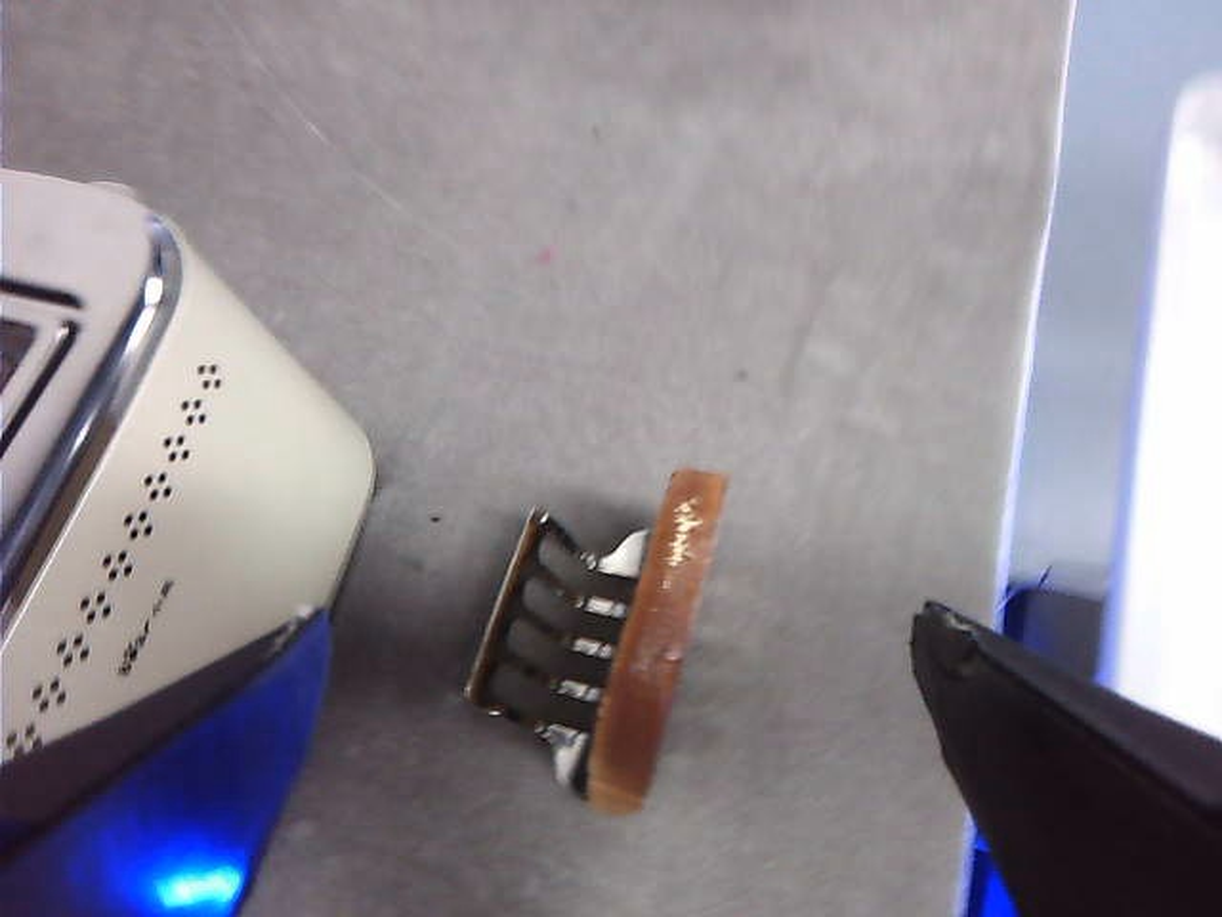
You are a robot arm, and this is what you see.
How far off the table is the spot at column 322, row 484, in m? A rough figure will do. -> It's 0.06 meters up.
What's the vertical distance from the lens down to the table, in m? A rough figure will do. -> It's 0.38 meters up.
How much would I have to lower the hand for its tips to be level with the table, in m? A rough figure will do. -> I'd estimate 0.25 meters.
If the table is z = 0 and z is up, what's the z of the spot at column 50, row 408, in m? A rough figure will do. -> Its height is 0.18 meters.
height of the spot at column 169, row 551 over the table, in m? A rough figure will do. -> Its height is 0.13 meters.
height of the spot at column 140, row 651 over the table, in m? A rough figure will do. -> Its height is 0.12 meters.
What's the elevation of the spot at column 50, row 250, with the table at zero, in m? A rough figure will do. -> It's 0.18 meters up.
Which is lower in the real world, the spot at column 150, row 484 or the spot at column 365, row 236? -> The spot at column 365, row 236 is lower.
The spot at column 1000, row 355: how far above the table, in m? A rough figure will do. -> Its height is 0.00 meters.
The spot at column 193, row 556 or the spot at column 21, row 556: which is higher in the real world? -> It's the spot at column 21, row 556.
